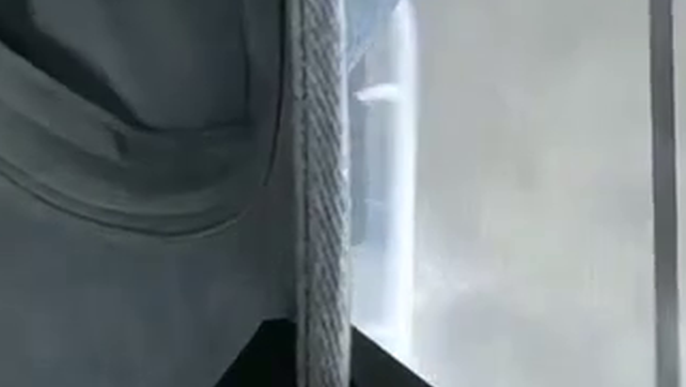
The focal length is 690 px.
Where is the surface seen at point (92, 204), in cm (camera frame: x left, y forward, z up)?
(5.8, 15.5, -0.2)

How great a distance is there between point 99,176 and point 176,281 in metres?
0.033

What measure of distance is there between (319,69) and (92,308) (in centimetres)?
9.7

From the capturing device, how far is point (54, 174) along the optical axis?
0.159 meters

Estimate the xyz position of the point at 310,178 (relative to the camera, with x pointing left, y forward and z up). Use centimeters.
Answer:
(0.4, 8.5, 0.2)

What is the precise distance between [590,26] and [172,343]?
1.579m

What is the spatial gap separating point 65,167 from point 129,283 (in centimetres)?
3.3

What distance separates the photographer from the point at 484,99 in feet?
4.723

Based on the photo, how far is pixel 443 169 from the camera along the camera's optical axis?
4.549 feet

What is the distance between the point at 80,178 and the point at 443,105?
1.270 m

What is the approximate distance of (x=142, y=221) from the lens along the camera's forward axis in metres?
0.149

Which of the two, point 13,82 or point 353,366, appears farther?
point 13,82

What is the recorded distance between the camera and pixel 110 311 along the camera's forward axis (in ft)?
0.496

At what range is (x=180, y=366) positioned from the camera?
0.141 meters

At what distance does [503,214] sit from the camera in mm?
1451

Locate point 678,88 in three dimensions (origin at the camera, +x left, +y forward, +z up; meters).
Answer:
(-0.744, 1.684, 0.232)

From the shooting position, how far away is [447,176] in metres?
1.391

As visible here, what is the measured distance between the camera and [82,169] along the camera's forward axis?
15.7cm

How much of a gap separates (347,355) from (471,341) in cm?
137.2
